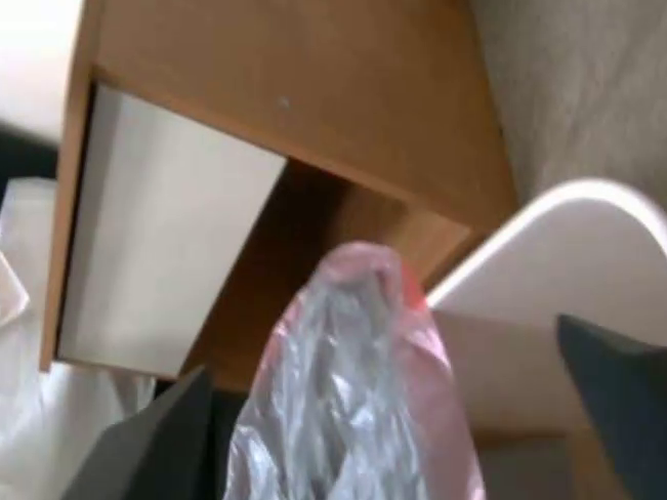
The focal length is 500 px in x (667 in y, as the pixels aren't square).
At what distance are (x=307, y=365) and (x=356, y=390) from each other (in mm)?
31

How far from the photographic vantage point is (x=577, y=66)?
0.518 metres

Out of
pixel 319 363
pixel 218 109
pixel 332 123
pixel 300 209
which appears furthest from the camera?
pixel 300 209

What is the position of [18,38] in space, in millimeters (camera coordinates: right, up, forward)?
(-431, 217, 710)

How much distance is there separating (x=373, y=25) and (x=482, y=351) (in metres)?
0.339

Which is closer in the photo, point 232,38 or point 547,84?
point 232,38

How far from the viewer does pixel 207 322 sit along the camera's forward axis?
729 millimetres

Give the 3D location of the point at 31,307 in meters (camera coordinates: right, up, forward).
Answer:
(-0.416, -0.061, 0.697)

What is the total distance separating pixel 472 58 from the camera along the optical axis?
62.8 cm

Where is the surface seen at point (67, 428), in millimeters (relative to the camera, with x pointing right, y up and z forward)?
(-345, -175, 648)

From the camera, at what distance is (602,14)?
0.501 metres

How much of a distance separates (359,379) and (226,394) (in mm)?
529

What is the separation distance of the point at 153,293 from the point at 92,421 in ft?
0.770

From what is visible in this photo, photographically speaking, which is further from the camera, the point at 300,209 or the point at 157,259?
the point at 300,209

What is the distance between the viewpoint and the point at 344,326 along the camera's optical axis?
26.2 centimetres

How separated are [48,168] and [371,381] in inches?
30.57

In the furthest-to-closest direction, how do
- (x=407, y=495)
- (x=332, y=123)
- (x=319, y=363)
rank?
1. (x=332, y=123)
2. (x=319, y=363)
3. (x=407, y=495)

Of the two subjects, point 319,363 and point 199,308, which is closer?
point 319,363

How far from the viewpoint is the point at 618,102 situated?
47.2 cm

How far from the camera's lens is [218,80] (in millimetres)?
398

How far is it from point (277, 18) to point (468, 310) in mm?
301

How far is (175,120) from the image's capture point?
1.249 feet

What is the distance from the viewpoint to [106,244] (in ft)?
1.534
